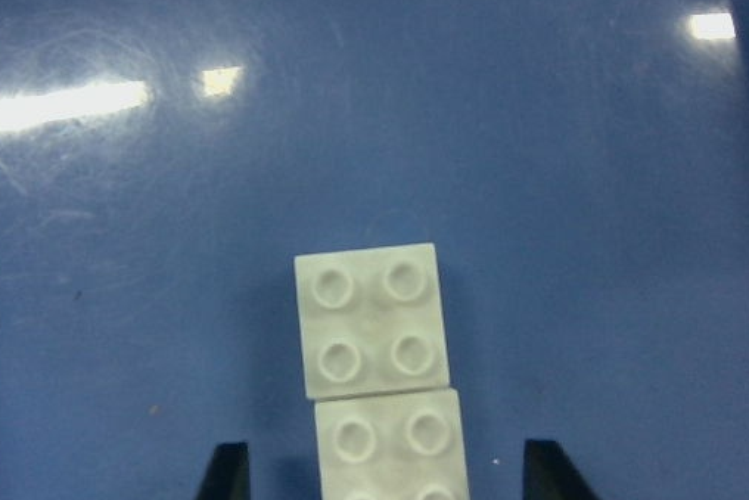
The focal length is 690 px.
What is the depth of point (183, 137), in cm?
17.7
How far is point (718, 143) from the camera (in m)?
0.179
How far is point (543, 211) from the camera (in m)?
0.176
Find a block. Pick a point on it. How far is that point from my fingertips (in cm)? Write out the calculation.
Where the fingertips would meet: at (385, 475), depth ≈ 16.0 cm
Block: at (392, 457), depth ≈ 15.0 cm
Ahead = object depth − fingertip depth = 15.0 − 16.0 = -1.0 cm
Right of the fingertips ≈ 0.1 cm
Down from the fingertips ≈ -0.7 cm
Straight-line distance = √(ahead² + right² + down²) = √((-1.0)² + 0.1² + (-0.7)²) = 1.2 cm
